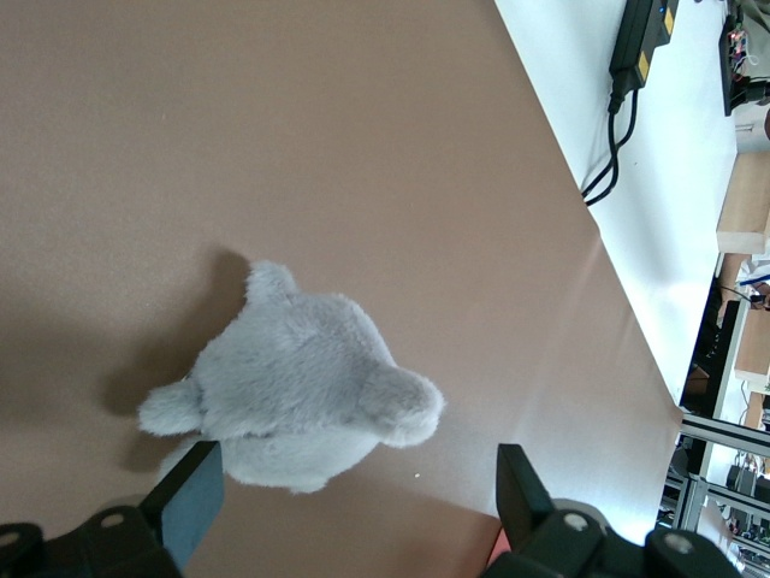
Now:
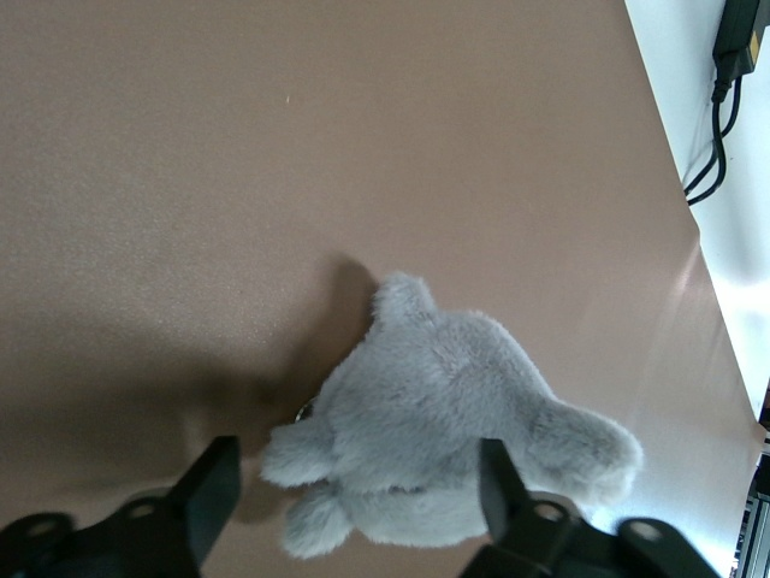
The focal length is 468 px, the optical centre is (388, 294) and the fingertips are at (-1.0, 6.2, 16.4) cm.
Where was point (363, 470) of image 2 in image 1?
[223, 420]
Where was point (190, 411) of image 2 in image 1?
[76, 374]
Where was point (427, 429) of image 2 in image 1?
[274, 386]
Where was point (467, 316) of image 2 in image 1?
[326, 297]
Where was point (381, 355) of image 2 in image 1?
[243, 328]
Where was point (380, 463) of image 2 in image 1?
[235, 413]
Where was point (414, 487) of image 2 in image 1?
[264, 433]
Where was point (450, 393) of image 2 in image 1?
[296, 357]
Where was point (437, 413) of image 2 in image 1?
[283, 373]
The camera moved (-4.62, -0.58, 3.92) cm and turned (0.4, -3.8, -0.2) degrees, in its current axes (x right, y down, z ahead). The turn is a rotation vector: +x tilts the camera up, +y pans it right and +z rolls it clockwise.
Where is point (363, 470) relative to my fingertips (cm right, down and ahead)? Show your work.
In image 1: (223, 420)
Lens distortion: small
Corrected for the turn = (223, 420) rotated by (-0.4, 3.8, 0.2) degrees = (256, 420)
Parallax in x = 256 − 363 = -107 px
Pixels from centre = 256 − 388 = -132 px
Depth = (focal length × move right − pixels from centre × move ahead) ÷ parallax = (468 × (-4.62) − (-132) × 3.92) ÷ (-107) = (-2162.16 − (-517.44)) ÷ (-107) = -1644.72 ÷ (-107) = 15.4 cm
Right of the camera = (x − centre x) × depth ÷ focal length = (363 − 388) × 15.4 ÷ 468 = -0.8 cm
Down from the camera = (y − centre y) × depth ÷ focal length = (470 − 294) × 15.4 ÷ 468 = 5.8 cm
Offset = (right, down, depth) − fingertips = (-0.8, 5.8, 15.4) − (-1.0, 6.2, 16.4) = (0.2, -0.4, -1.0) cm
Between the fingers? yes
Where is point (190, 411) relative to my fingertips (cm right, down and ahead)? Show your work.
In image 1: (76, 374)
Lens distortion: small
Corrected for the turn = (76, 374) rotated by (-0.4, 3.8, 0.2) degrees = (118, 373)
Parallax in x = 118 − 190 = -72 px
Pixels from centre = 118 − 388 = -270 px
Depth = (focal length × move right − pixels from centre × move ahead) ÷ parallax = (468 × (-4.62) − (-270) × 3.92) ÷ (-72) = (-2162.16 − (-1058.4)) ÷ (-72) = -1103.76 ÷ (-72) = 15.3 cm
Right of the camera = (x − centre x) × depth ÷ focal length = (190 − 388) × 15.3 ÷ 468 = -6.5 cm
Down from the camera = (y − centre y) × depth ÷ focal length = (411 − 294) × 15.3 ÷ 468 = 3.8 cm
Offset = (right, down, depth) − fingertips = (-6.5, 3.8, 15.3) − (-1.0, 6.2, 16.4) = (-5.5, -2.4, -1.1) cm
Between the fingers? no
